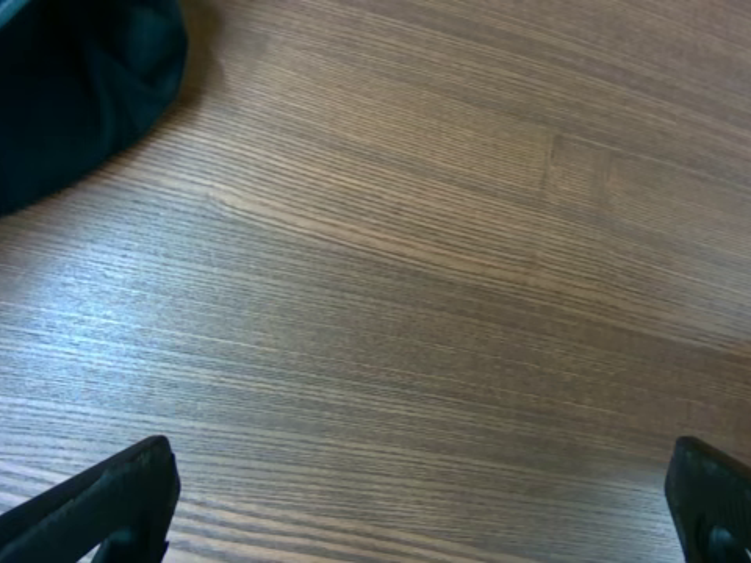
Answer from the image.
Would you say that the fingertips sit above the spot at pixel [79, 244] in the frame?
no

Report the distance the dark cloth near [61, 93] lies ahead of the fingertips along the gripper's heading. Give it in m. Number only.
0.145

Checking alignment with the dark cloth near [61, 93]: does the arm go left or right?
left

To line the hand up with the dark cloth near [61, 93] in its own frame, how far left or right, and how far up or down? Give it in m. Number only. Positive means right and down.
-0.147, -0.052

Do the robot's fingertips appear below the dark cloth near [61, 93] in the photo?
yes

